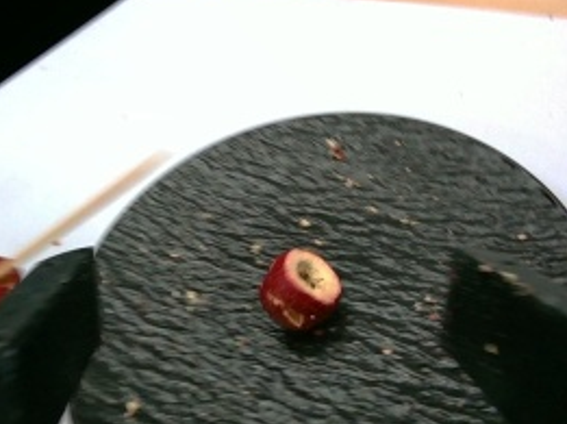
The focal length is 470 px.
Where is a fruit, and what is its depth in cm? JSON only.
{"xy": [303, 285], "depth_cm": 17.9}
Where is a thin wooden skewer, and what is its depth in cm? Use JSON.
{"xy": [120, 185], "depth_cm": 30.3}
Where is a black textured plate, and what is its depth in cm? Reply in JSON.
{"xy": [224, 405], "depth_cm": 17.9}
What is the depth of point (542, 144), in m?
0.226
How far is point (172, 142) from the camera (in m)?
0.316
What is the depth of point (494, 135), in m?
0.237
